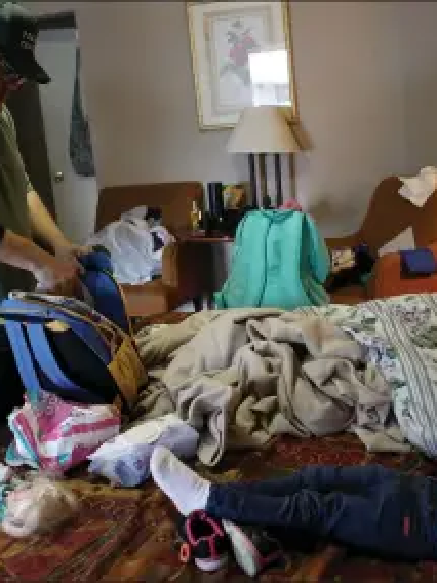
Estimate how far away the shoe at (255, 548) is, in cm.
118.3
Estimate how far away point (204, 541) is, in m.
1.190
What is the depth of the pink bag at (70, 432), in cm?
148.6
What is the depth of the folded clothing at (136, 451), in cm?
143.8
